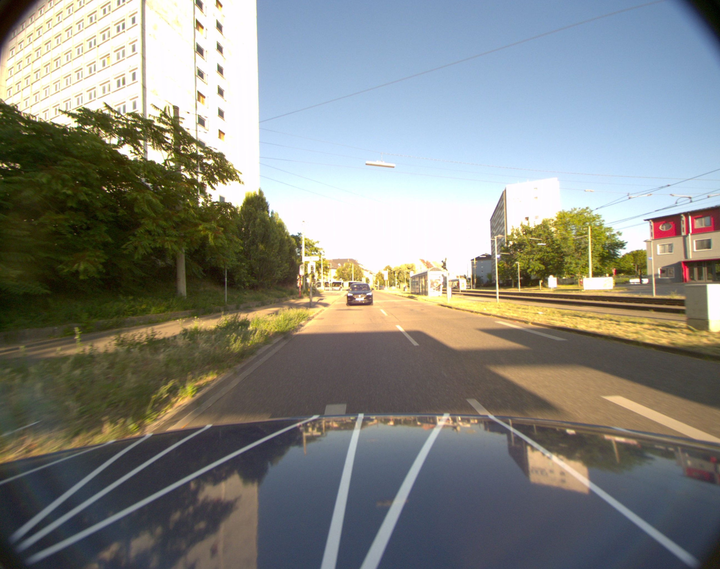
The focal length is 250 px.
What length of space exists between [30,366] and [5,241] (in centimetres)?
321

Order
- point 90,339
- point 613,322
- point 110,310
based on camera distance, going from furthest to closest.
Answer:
point 613,322 → point 110,310 → point 90,339

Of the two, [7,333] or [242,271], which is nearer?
[7,333]

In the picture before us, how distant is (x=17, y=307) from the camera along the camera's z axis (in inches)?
253

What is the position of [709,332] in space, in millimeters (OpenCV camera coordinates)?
(8447, 1097, 6134)

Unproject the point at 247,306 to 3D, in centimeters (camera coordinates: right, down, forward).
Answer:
(-667, 114, 1476)

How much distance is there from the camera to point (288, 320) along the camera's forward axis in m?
8.53

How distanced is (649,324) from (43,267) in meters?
18.4

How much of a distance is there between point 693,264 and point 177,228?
7112 cm

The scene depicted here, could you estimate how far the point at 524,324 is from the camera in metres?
8.92

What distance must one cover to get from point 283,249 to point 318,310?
11041 mm

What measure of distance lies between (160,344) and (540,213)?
312ft

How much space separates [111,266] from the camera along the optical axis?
9.13 metres

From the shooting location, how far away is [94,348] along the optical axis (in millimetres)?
6178

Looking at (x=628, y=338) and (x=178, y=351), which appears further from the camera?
(x=628, y=338)

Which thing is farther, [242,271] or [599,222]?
[599,222]

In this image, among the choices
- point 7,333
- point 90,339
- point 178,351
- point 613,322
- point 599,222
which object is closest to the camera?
point 178,351

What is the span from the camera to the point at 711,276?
4079cm

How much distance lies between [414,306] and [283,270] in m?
12.9

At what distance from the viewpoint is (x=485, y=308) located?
14391 millimetres

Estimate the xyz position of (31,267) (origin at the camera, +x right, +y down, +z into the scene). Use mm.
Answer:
(-9045, -556, 6938)

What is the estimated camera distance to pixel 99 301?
9.40m

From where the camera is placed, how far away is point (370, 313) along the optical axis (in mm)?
13819
